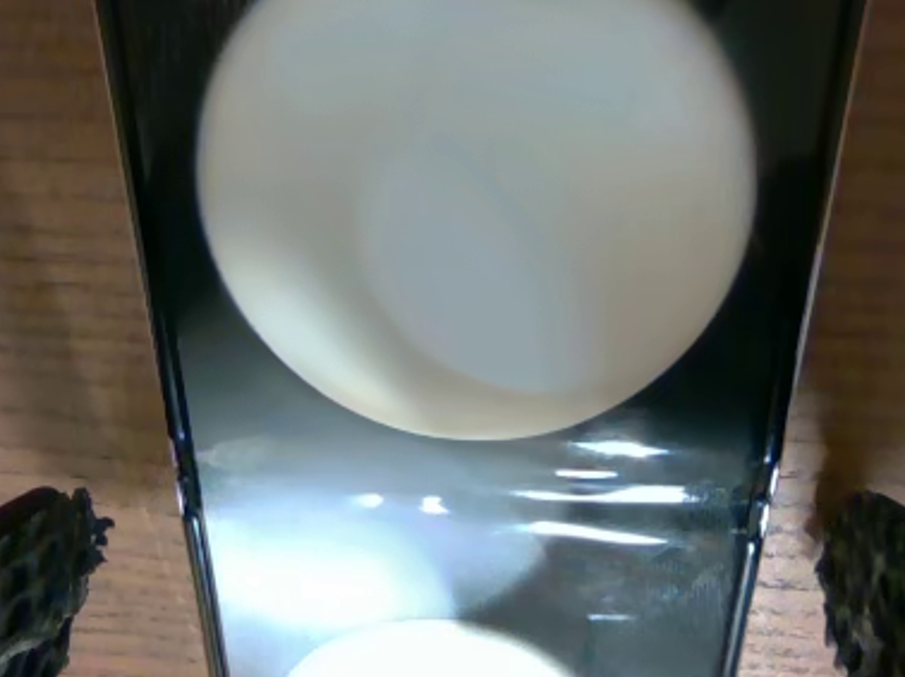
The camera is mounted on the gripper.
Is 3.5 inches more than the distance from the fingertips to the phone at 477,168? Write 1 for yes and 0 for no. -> 1
